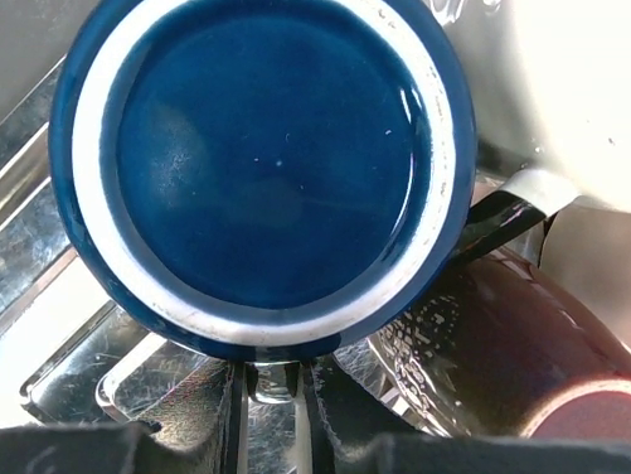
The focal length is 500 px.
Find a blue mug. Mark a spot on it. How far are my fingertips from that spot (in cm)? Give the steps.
Where the fingertips would meet: pixel (277, 331), depth ≈ 14.9 cm
Blue mug: pixel (262, 139), depth ≈ 9.4 cm
Forward = object depth - fingertip depth = 9.4 - 14.9 = -5.5 cm
Right of the fingertips ≈ -0.1 cm
Down from the fingertips ≈ -4.4 cm
Distance = sqrt(forward^2 + right^2 + down^2) = sqrt((-5.5)^2 + (-0.1)^2 + (-4.4)^2) = 7.0 cm
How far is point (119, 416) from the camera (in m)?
0.200
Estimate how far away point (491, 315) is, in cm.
13.5
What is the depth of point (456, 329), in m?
0.140
